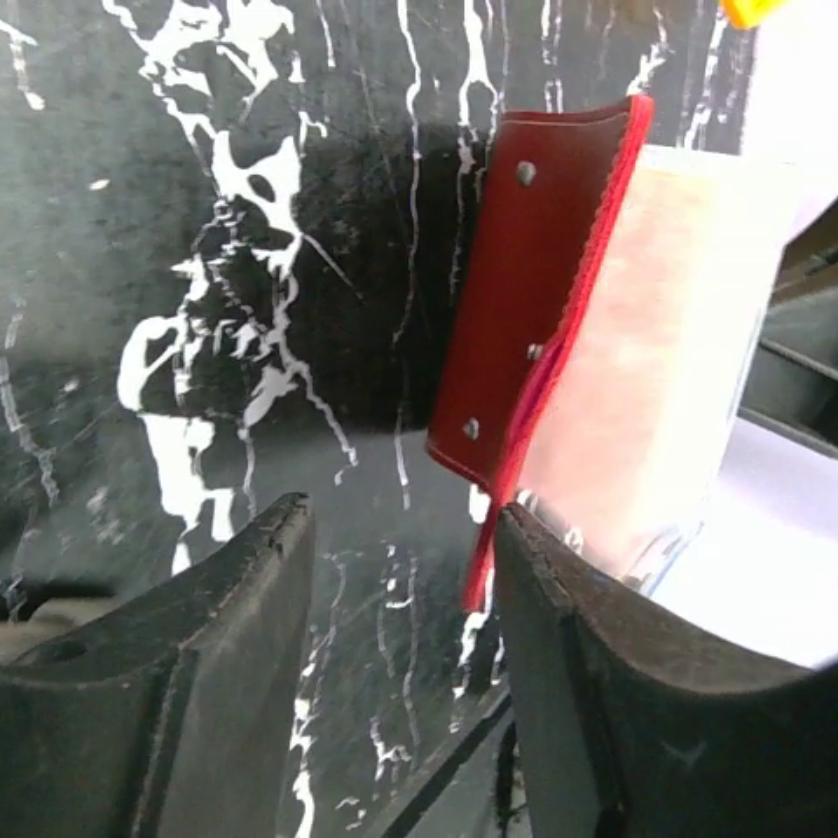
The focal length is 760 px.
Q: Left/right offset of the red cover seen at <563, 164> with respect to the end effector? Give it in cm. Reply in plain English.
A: To line the gripper up with the red cover seen at <563, 164>, it needs to move 3.9 cm to the right.
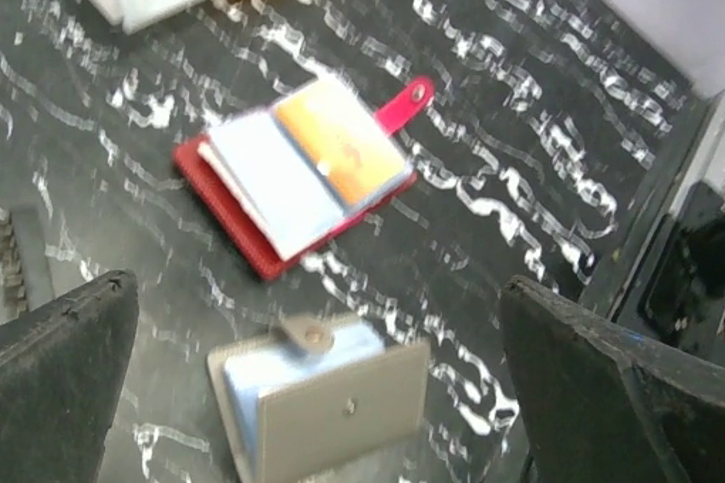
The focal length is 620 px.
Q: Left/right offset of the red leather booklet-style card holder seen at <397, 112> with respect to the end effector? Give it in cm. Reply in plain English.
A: To line the gripper up with the red leather booklet-style card holder seen at <397, 112>, it needs to move 5.8 cm to the right.
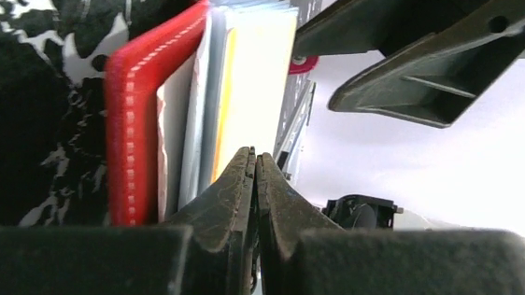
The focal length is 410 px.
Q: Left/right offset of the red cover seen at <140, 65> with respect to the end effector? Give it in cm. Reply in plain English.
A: To line the gripper up with the red cover seen at <140, 65>, it needs to move 2.6 cm to the left.
